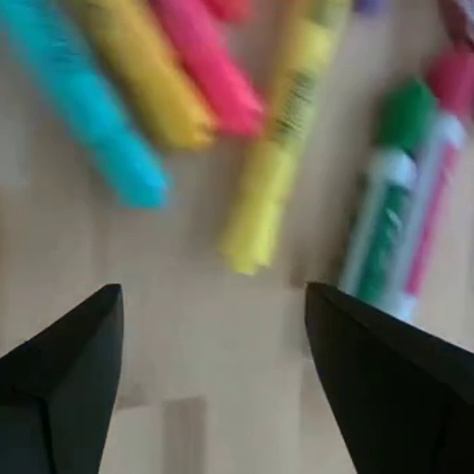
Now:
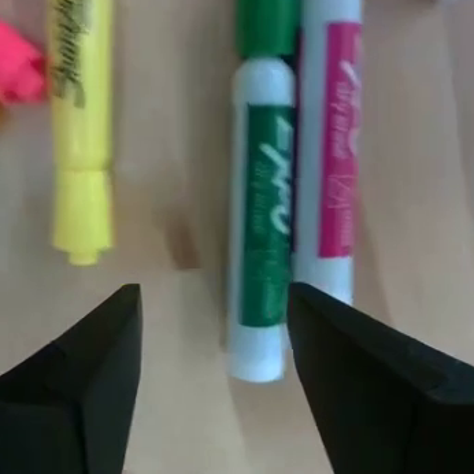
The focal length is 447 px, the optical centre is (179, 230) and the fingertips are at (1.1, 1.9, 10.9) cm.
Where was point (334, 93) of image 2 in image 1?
[440, 191]
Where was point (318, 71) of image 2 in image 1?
[431, 172]
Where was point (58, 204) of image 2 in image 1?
[240, 222]
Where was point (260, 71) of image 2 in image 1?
[398, 159]
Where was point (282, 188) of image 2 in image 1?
[393, 242]
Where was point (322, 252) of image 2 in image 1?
[407, 290]
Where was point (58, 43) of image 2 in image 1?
[283, 102]
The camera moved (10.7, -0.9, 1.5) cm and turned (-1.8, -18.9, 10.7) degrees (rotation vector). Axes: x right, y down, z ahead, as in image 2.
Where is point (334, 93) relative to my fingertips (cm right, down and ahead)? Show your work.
In image 1: (440, 191)
Lens distortion: small
Without the rotation = (440, 191) rotated by (1.8, 18.9, -10.7) degrees = (679, 82)
Shift in x = 679 − 334 = 345 px
Pixels from centre = 679 − 179 = 500 px
Depth = (focal length × move right − pixels from centre × move ahead) / shift = (447 × 10.7 − 500 × 1.5) / 345 = (4782.9 − 750) / 345 = 4032.9 / 345 = 11.7 cm
Right of the camera = (x − centre x) × depth / focal length = (334 − 179) × 11.7 / 447 = 4.1 cm
Down from the camera = (y − centre y) × depth / focal length = (93 − 230) × 11.7 / 447 = -3.6 cm
From the fingertips = (right, down, depth) − fingertips = (4.1, -3.6, 11.7) − (1.1, 1.9, 10.9) = (3.0, -5.5, 0.8) cm
Would closing now pinch that exact spot? no
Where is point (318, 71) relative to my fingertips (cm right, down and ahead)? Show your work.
In image 1: (431, 172)
Lens distortion: small
Without the rotation = (431, 172) rotated by (1.8, 18.9, -10.7) degrees = (659, 61)
Shift in x = 659 − 318 = 341 px
Pixels from centre = 659 − 179 = 480 px
Depth = (focal length × move right − pixels from centre × move ahead) / shift = (447 × 10.7 − 480 × 1.5) / 341 = (4782.9 − 720) / 341 = 4062.9 / 341 = 11.9 cm
Right of the camera = (x − centre x) × depth / focal length = (318 − 179) × 11.9 / 447 = 3.7 cm
Down from the camera = (y − centre y) × depth / focal length = (71 − 230) × 11.9 / 447 = -4.2 cm
From the fingertips = (right, down, depth) − fingertips = (3.7, -4.2, 11.9) − (1.1, 1.9, 10.9) = (2.6, -6.1, 1.0) cm
Would closing now pinch that exact spot? no
